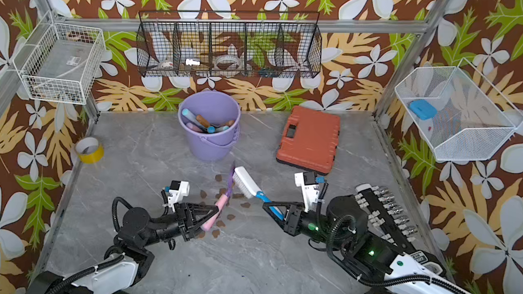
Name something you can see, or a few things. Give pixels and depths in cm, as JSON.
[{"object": "black wire basket", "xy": [187, 43], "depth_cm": 98.4}, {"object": "blue object in basket", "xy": [422, 108], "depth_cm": 86.8}, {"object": "yellow tape roll", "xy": [89, 150], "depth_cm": 111.4}, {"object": "red plastic tool case", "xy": [308, 140], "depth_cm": 106.5}, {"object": "black socket bit rack", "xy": [379, 201], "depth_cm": 96.6}]
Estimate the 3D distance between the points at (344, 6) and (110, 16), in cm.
72.7
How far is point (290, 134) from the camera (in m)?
1.130
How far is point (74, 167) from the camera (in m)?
1.117
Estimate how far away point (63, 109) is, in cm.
105.0
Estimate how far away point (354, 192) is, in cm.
99.6
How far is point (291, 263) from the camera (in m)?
0.858
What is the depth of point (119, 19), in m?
0.935
